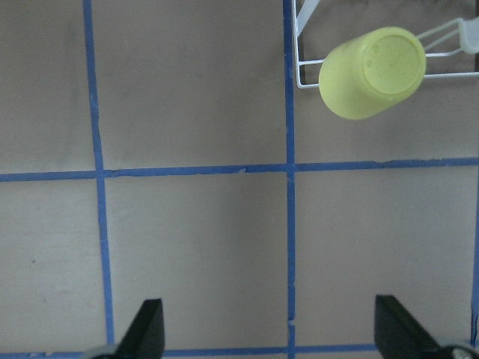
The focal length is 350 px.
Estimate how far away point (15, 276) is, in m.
0.449
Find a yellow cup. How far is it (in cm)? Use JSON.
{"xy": [373, 71], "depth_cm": 26.5}
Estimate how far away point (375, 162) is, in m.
0.429
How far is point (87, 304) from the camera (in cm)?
45.3
